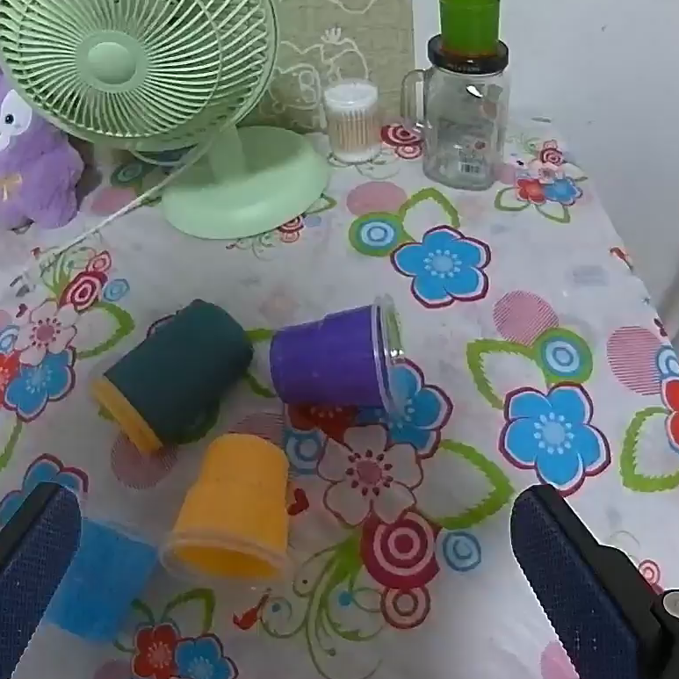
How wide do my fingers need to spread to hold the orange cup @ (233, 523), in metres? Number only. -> 0.058
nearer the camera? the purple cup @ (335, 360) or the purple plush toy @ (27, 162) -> purple cup
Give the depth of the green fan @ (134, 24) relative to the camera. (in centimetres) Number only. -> 29.3
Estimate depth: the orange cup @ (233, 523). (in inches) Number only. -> 10.5
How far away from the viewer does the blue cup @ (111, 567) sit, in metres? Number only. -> 0.275
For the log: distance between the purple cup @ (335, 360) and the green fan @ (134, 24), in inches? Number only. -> 9.9
